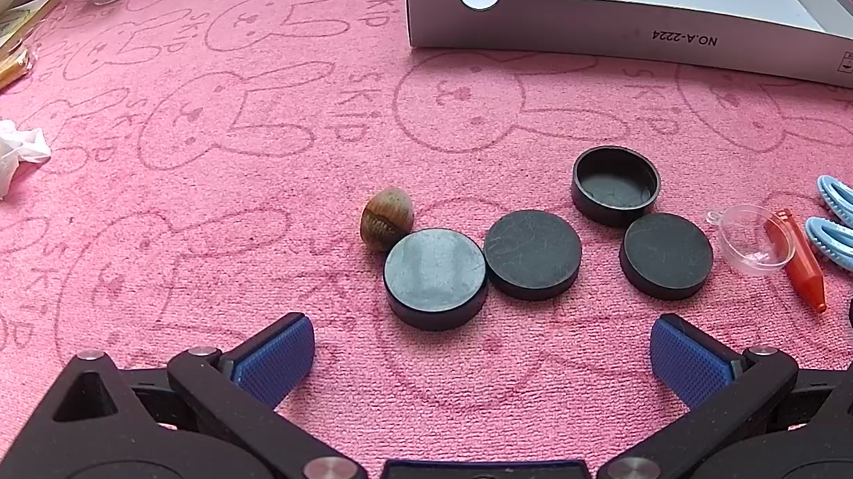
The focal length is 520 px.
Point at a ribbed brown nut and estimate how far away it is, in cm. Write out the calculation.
Position in the image: (387, 217)
Opposite edges: (362, 239), (410, 198)
Span in pixels = √((410 − 362)² + (239 − 198)²) = 63 px
Actual span ≈ 2.2 cm
Depth = focal length × actual span / span in pixels = 520 × 2.2 / 63 = 18.2 cm
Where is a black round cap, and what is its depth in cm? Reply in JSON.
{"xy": [615, 184], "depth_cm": 19.8}
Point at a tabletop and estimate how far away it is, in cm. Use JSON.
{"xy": [212, 93], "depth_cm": 25.5}
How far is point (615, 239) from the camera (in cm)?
18.8
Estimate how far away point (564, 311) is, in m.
0.168
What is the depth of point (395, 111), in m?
0.240
